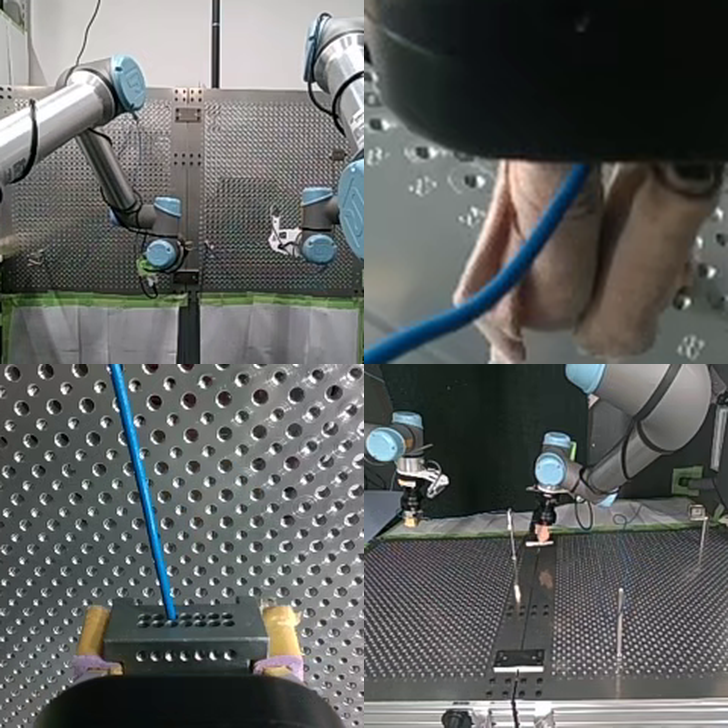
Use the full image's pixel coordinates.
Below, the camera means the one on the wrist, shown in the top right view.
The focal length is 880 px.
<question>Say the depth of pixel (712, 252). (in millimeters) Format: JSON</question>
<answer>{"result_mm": 295}</answer>
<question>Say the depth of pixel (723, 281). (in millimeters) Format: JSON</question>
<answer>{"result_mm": 284}</answer>
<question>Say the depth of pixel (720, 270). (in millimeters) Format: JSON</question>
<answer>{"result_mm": 289}</answer>
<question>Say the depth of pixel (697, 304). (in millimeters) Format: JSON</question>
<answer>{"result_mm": 274}</answer>
